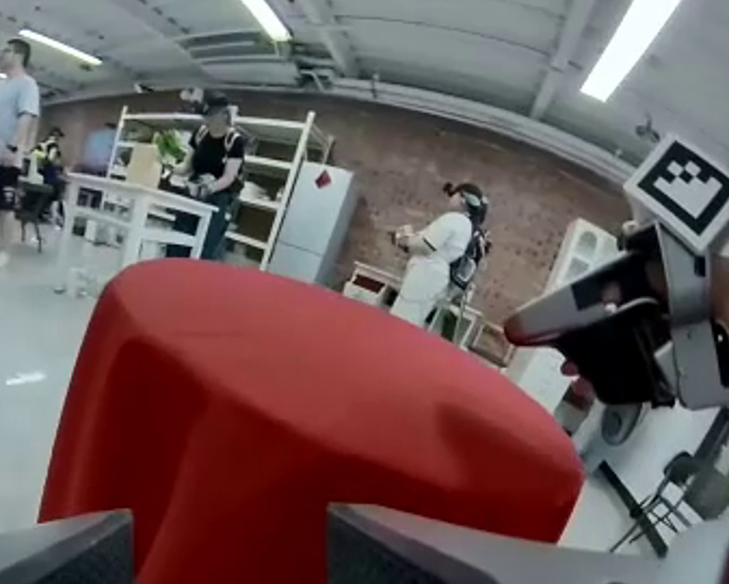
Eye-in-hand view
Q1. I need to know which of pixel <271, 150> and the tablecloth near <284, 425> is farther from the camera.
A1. Pixel <271, 150> lies farther out.

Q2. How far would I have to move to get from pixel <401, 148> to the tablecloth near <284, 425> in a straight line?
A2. approx 3.87 meters

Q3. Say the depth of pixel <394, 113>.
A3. Close to 3.64 meters.

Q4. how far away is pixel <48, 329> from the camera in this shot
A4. Roughly 1.04 meters from the viewpoint.

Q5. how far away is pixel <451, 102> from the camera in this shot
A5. It's roughly 3.15 meters from the lens.

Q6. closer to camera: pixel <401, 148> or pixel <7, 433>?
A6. It looks like pixel <7, 433> is nearer.

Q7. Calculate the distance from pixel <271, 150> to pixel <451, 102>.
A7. I get 2.01 meters.

